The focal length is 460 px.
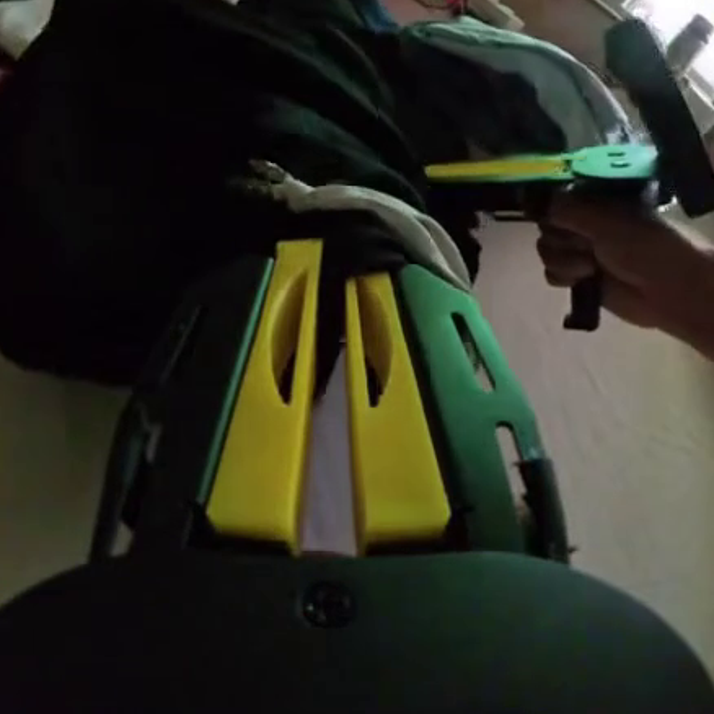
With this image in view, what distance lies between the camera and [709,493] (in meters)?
0.53

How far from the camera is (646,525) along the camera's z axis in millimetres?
455

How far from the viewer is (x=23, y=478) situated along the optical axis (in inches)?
9.99

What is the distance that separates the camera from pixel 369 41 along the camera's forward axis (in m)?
0.46

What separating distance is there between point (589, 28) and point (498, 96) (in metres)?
1.34

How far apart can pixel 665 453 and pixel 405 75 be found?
0.59 m

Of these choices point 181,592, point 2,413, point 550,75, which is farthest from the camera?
point 550,75

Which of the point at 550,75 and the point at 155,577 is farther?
the point at 550,75

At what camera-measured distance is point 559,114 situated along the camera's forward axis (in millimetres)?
470

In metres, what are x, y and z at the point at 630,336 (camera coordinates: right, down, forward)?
(0.397, -0.013, 0.606)

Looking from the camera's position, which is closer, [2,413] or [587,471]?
[2,413]

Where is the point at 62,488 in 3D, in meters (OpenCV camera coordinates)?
(-0.190, 0.096, 0.264)

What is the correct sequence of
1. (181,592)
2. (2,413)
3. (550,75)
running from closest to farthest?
(181,592) < (2,413) < (550,75)

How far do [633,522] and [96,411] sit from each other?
0.53 metres

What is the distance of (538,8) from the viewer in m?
1.34

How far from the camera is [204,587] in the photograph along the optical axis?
0.06m

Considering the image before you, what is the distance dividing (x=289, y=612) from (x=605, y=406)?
557mm

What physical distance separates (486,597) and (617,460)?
0.52 m

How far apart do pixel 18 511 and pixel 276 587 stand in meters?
0.29

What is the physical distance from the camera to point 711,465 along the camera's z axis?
0.56 metres

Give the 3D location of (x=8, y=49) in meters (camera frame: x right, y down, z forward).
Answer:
(-0.495, -0.403, 0.422)

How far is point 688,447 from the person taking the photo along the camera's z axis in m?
0.55
